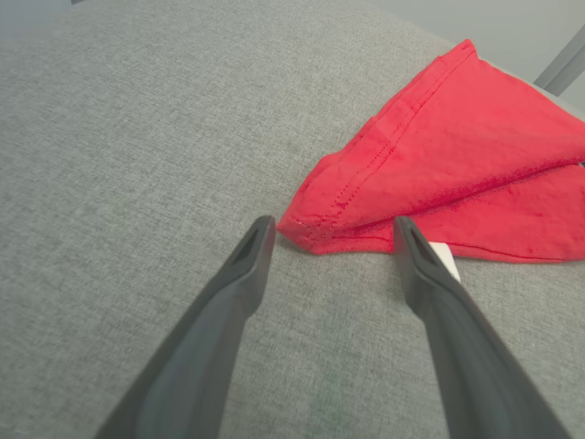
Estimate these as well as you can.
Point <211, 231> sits 0.13 m from the camera.
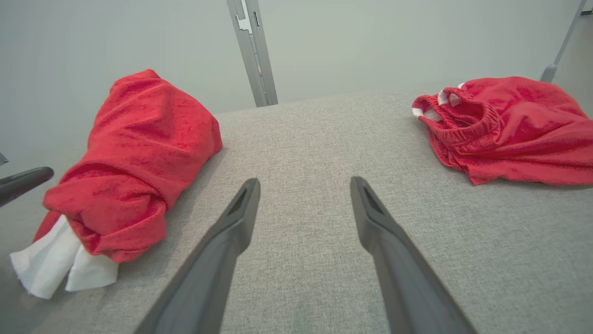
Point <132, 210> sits 0.17 m from the camera.
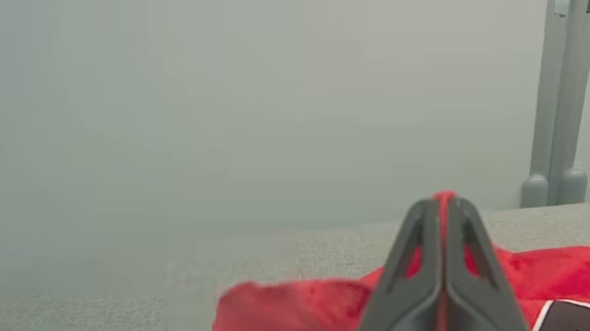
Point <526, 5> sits 0.57 m from the camera.
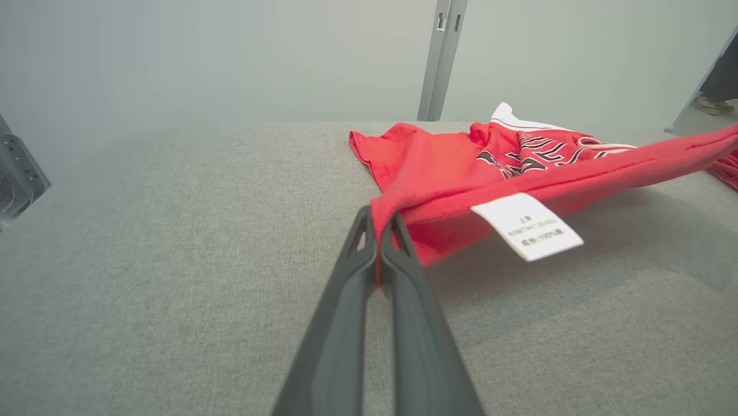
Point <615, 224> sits 0.27 m from the camera.
